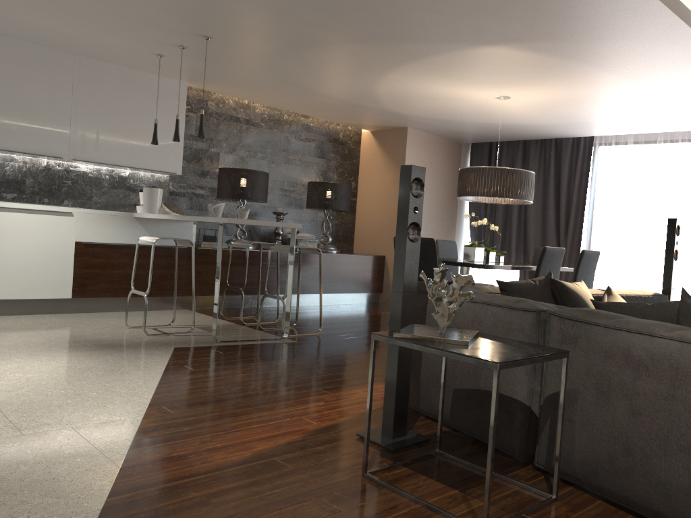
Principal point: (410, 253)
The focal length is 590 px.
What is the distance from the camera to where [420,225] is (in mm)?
2745

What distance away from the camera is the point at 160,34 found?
16.3ft

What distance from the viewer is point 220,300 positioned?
22.0 feet

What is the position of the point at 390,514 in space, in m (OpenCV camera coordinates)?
(-0.07, 0.88, 2.01)

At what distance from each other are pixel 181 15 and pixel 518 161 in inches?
217

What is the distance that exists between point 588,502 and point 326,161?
6.90 meters

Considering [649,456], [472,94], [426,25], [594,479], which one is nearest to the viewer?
[649,456]

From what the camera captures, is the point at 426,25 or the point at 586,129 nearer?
the point at 426,25

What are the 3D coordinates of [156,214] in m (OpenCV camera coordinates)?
(-2.37, -0.36, 5.54)

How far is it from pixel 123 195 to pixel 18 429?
14.6ft

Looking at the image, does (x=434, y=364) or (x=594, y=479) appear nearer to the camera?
(x=594, y=479)

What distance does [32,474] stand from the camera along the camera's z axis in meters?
2.10

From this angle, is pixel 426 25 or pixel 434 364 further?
pixel 426 25

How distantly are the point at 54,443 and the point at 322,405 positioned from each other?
1.27m

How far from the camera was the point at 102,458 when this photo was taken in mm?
2285

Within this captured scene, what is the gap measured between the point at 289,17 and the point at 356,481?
3.42 meters

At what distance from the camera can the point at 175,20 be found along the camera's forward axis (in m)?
4.62

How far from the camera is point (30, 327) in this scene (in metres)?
4.80

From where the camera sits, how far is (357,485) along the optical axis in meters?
2.22

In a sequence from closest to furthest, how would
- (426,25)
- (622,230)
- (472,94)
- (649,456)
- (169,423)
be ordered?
(649,456), (169,423), (426,25), (472,94), (622,230)

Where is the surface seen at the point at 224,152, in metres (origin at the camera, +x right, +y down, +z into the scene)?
(-2.30, -1.24, 7.34)

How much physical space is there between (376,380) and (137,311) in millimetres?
3342

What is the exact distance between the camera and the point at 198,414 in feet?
9.55
